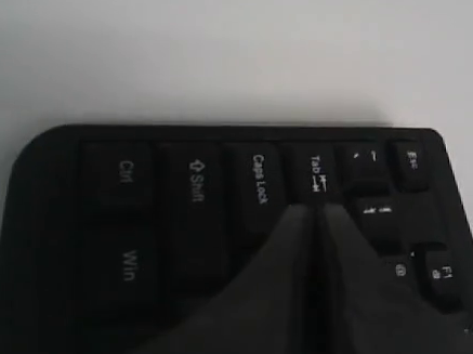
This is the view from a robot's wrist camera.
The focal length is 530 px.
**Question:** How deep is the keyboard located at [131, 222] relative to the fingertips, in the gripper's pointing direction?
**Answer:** The keyboard located at [131, 222] is 2.1 cm ahead.

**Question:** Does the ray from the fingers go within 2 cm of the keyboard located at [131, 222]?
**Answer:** no

